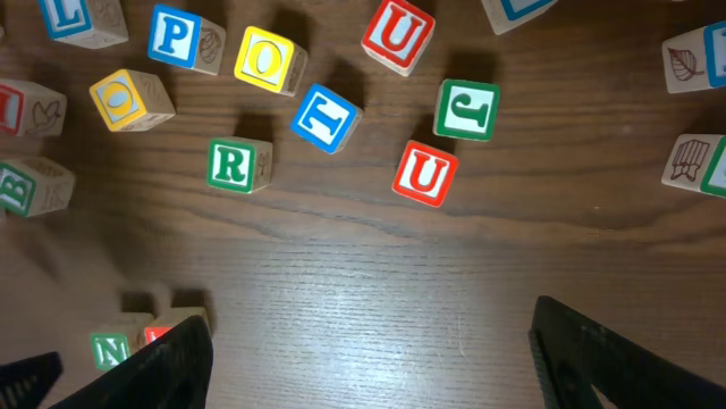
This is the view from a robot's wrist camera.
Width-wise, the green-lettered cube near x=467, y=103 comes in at 32 mm.
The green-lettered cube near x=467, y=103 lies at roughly 198 mm from the camera.
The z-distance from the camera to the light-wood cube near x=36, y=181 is 244 mm.
